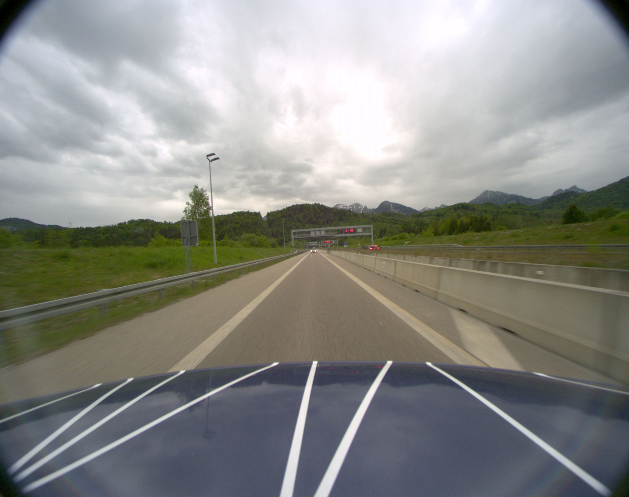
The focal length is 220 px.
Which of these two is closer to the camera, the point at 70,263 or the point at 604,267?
the point at 604,267

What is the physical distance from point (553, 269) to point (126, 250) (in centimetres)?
2277

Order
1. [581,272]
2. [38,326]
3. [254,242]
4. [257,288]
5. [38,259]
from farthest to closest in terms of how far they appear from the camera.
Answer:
[254,242] > [38,259] > [257,288] > [581,272] > [38,326]

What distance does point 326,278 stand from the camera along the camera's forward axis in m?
12.1

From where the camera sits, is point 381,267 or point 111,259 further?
point 111,259

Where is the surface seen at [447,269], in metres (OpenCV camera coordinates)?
(6.27, 0.85, 10.50)

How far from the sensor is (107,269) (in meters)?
11.8

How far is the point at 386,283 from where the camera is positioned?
9.68 meters

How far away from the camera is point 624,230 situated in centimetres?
1906

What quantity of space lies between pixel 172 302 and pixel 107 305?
2.26 m

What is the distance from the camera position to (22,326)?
3.73m

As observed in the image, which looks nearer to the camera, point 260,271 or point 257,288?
point 257,288

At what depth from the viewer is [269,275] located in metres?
14.5

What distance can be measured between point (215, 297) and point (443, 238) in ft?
167

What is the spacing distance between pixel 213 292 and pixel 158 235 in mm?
19187

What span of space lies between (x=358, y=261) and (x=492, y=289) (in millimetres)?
14721

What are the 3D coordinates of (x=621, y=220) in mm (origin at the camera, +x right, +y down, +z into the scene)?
(29155, -2891, 21071)

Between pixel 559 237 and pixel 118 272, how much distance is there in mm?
38035

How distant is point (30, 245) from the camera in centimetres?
1303

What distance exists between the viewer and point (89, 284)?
9.46 m

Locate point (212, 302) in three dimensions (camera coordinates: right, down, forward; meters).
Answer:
(-3.41, 1.71, 7.28)

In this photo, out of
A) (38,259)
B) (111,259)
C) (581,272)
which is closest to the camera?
(581,272)

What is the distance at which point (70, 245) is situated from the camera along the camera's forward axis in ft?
47.9
